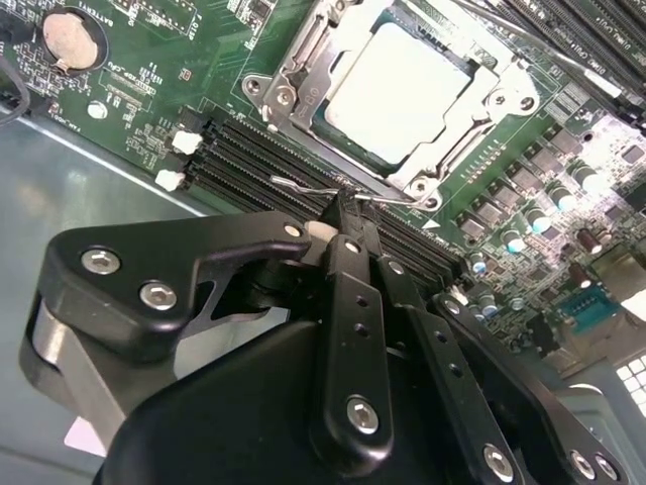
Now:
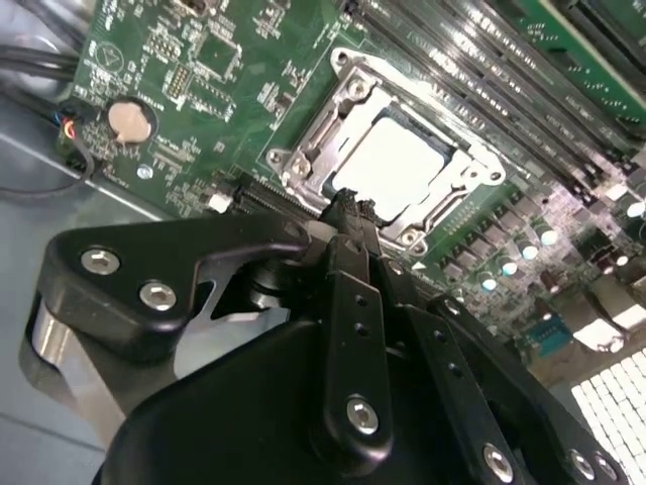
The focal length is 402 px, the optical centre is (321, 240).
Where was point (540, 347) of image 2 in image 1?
[575, 322]
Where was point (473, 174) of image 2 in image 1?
[500, 100]
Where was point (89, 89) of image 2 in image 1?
[18, 0]
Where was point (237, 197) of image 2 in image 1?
[207, 136]
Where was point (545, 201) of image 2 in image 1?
[588, 137]
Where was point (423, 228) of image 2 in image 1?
[436, 175]
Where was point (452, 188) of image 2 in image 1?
[473, 121]
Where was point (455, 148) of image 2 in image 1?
[478, 64]
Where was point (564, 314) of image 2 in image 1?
[606, 282]
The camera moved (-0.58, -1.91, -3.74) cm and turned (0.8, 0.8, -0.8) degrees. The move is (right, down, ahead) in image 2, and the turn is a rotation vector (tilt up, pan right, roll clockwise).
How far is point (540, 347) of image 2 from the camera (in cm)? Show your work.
In image 1: (575, 322)
Lens distortion: small
Without the rotation = (575, 322) rotated by (-0.8, -0.8, 0.8) degrees = (567, 331)
Parallax in x = 567 - 540 = 27 px
Pixels from centre = 567 - 321 = 246 px
Depth = (focal length * move right - pixels from centre * move ahead) / parallax = (402 * (-0.58) - 246 * (-3.74)) / 27 = (-233.16 - (-920.04)) / 27 = 686.88 / 27 = 25.4 cm
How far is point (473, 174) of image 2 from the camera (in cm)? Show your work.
In image 1: (500, 100)
Lens distortion: small
Without the rotation = (500, 100) rotated by (-0.8, -0.8, 0.8) degrees = (494, 110)
Parallax in y = 110 - 174 = -64 px
Pixels from centre = 110 - 240 = -130 px
Depth = (focal length * move down - pixels from centre * move ahead) / parallax = (402 * (-1.91) - (-130) * (-3.74)) / (-64) = (-767.82 - 486.2) / (-64) = -1254.02 / (-64) = 19.6 cm
